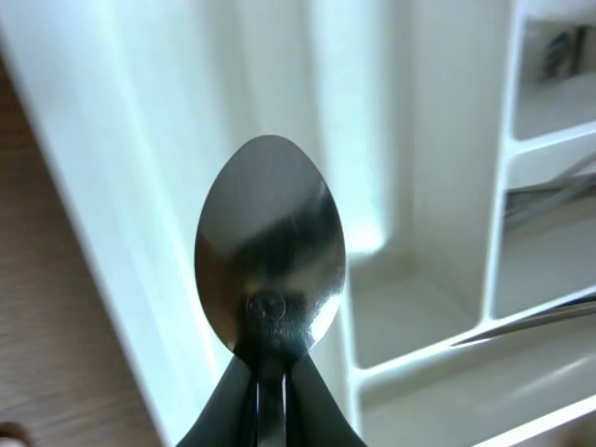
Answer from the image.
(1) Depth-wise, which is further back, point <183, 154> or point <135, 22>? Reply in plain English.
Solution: It's point <183, 154>.
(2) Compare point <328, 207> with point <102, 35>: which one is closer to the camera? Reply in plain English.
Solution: The closer one is point <328, 207>.
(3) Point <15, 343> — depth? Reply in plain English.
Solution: The camera is 18.8cm from point <15, 343>.
